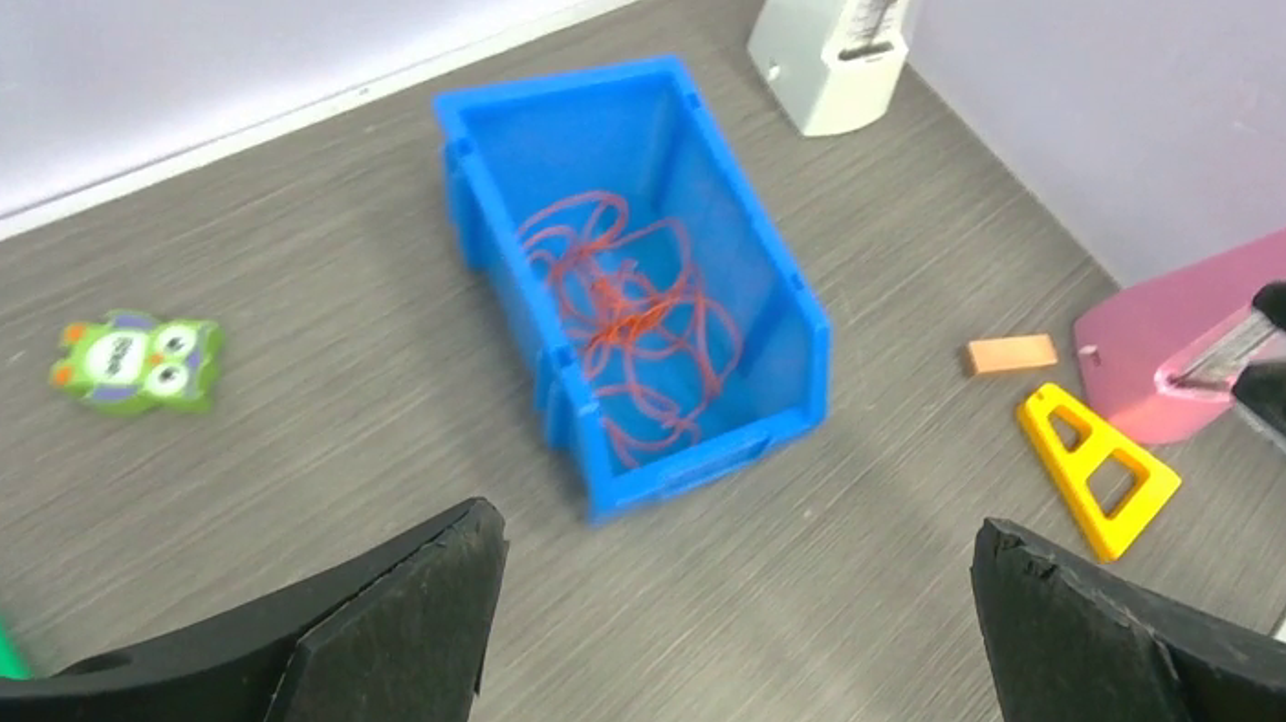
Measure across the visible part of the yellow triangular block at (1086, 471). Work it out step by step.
True span ≈ 12.4 cm
Edges: (1018, 411), (1147, 525)
Span in pixels = √((1147 − 1018)² + (525 − 411)²) = 172 px
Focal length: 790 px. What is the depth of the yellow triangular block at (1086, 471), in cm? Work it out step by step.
Depth = focal length × true span / span in pixels = 790 × 12.4 / 172 = 57.0 cm
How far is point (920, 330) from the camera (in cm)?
60.5
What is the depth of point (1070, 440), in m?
0.602
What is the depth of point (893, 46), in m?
0.622
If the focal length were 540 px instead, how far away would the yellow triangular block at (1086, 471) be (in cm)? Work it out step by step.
Depth = focal length × true span / span in pixels = 540 × 12.4 / 172 = 38.9 cm
